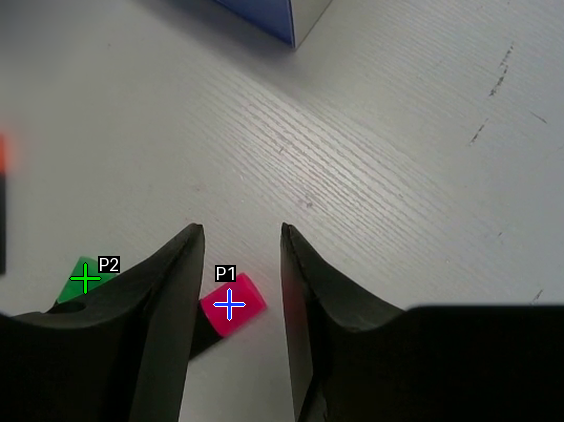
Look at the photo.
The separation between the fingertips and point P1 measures 11.1cm.
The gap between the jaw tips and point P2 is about 15.9cm.
